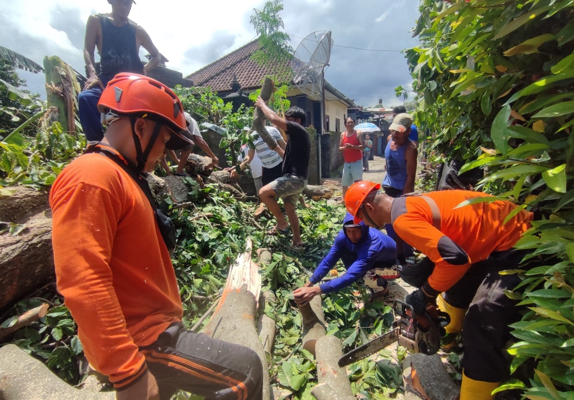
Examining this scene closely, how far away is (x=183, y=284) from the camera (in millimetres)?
3166

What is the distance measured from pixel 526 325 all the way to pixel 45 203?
3.90 metres

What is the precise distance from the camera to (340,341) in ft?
8.60

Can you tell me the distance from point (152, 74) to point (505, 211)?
13.9 metres

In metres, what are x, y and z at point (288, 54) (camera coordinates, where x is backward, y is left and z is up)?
(-10.47, -0.05, 5.29)

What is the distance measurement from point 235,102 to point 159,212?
14.0 metres

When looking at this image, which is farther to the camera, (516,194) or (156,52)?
(156,52)

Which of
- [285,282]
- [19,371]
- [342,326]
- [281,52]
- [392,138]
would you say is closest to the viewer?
[19,371]

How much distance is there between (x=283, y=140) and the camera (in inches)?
216

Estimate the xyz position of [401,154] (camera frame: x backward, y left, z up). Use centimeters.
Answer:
(-436, -172, 69)

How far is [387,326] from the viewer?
3036mm

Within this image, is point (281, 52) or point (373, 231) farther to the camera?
point (281, 52)

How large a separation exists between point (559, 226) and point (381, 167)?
1779cm

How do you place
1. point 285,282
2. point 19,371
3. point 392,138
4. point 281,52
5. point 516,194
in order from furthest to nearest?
point 281,52, point 392,138, point 285,282, point 19,371, point 516,194

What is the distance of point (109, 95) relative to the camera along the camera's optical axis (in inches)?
55.9

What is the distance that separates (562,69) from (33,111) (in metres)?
10.0

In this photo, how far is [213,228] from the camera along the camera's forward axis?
421cm

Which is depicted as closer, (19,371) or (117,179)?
(117,179)

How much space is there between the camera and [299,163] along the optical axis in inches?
179

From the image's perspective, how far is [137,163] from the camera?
4.83 ft

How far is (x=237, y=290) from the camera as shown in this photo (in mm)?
2972

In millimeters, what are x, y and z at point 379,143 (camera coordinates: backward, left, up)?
(-31397, -9949, 6136)

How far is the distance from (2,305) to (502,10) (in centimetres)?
392
